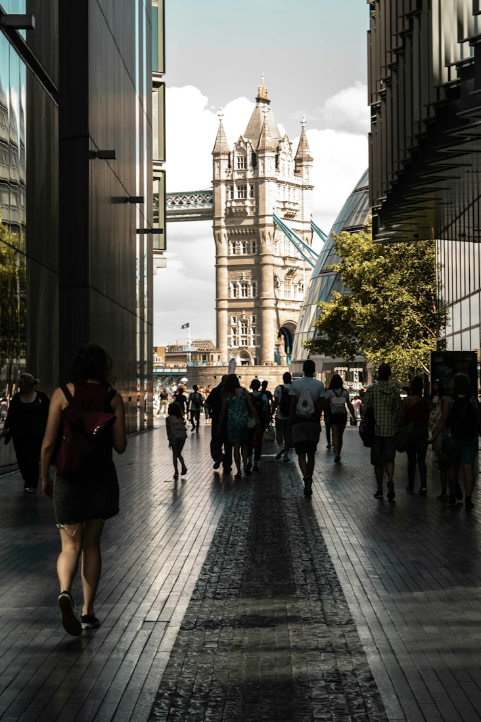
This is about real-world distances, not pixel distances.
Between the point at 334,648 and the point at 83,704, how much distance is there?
5.69 ft

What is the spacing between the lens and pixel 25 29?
2330cm

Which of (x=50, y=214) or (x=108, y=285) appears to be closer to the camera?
(x=50, y=214)

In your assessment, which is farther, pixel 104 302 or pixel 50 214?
pixel 104 302

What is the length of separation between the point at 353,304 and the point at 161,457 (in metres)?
25.4

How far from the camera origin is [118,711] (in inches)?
230

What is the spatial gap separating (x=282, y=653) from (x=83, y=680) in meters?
1.19

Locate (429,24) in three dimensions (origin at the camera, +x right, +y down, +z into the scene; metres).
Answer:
(3.00, -5.34, 20.56)

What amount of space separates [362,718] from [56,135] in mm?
23919

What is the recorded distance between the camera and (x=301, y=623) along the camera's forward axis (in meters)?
7.91

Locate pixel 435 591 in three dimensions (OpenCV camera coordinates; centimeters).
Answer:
(133, 158, 898)

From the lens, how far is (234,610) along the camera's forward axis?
838 cm

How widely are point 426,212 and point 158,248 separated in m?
33.2

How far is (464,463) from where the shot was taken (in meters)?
15.2

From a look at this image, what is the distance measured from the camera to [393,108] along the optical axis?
25669mm

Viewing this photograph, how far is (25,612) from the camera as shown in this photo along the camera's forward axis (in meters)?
8.37

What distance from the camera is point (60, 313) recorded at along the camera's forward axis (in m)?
30.0

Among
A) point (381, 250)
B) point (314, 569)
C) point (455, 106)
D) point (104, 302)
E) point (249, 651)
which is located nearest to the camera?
point (249, 651)

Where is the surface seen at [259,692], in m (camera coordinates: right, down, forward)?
(0.09, 1.57, 6.24)

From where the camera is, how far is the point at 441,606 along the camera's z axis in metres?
8.39

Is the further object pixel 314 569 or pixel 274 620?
pixel 314 569

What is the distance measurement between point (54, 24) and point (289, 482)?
12.8 meters

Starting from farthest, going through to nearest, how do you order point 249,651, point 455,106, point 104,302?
point 104,302 > point 455,106 > point 249,651
